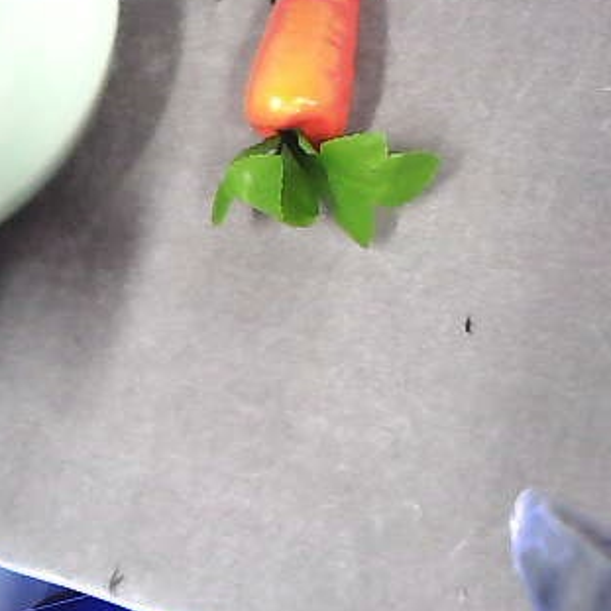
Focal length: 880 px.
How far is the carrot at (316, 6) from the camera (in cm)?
34.3
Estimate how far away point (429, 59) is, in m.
0.35
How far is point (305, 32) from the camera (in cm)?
33.0
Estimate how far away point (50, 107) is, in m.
0.40
